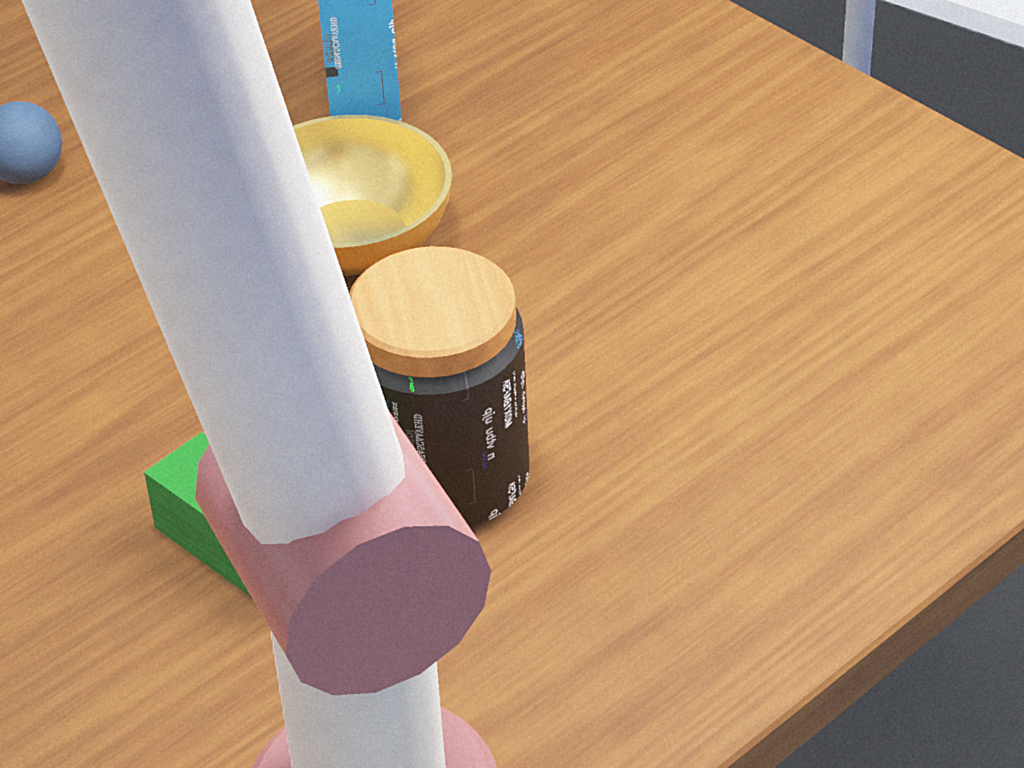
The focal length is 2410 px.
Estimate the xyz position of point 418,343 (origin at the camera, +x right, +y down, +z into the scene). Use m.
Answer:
(-0.039, -0.017, 0.996)

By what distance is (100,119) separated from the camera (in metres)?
0.656

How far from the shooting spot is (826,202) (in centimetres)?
122.6

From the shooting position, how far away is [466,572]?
80.4 cm

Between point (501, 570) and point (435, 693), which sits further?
point (501, 570)

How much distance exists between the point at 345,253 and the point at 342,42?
120mm

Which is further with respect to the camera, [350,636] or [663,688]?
[663,688]

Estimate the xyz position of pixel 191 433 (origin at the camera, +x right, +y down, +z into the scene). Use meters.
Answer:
(-0.149, 0.023, 1.118)

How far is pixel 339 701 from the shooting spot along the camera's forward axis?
33.14 inches

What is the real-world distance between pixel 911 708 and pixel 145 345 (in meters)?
0.897

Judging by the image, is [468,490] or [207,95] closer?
[207,95]

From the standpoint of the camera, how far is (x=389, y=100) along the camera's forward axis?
48.56 inches

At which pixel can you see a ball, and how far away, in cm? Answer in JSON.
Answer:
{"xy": [27, 142], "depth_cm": 123.1}

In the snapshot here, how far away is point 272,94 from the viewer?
0.677 meters

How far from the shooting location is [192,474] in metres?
1.048

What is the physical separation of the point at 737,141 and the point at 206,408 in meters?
0.578

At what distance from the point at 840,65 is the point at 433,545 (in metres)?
0.607

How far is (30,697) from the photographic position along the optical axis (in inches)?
39.54
